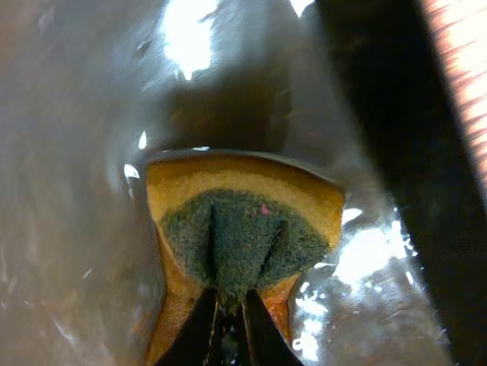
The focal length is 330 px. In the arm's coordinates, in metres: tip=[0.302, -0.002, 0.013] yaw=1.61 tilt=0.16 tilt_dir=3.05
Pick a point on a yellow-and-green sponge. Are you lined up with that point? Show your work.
Yellow-and-green sponge: pixel (241, 220)
Where the gripper would land: (227, 270)
Gap right in the picture ≈ 0.004 m
Gap up in the picture ≈ 0.024 m
Picture right, in the arm's axes = (cos(yaw), sin(yaw)) = (cos(1.61), sin(1.61)) = (-0.039, 0.999)
Picture up, in the arm's axes = (-sin(yaw), cos(yaw)) = (-0.999, -0.039)
Move = gap right × picture right + gap up × picture up = 0.004 × (-0.039, 0.999) + 0.024 × (-0.999, -0.039) = (-0.024, 0.003) m
Target = tip + move = (0.302, -0.002) + (-0.024, 0.003) = (0.278, 0.001) m
Length of the move = √((-0.024)² + 0.003²) = 0.024 m
Lined up (within 0.02 m)? 0.024 ≥ 0.02, so no
